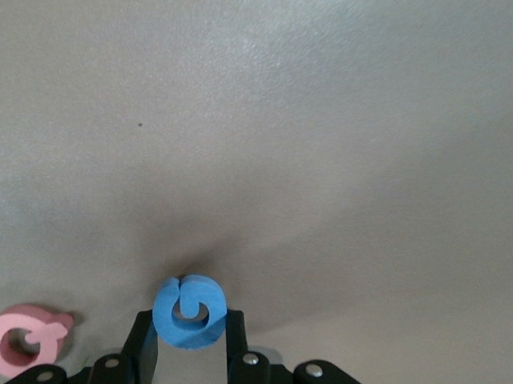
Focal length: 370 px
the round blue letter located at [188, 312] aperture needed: 3.0 centimetres
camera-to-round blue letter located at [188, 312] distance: 14.6 centimetres
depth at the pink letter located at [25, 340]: 15.8 centimetres
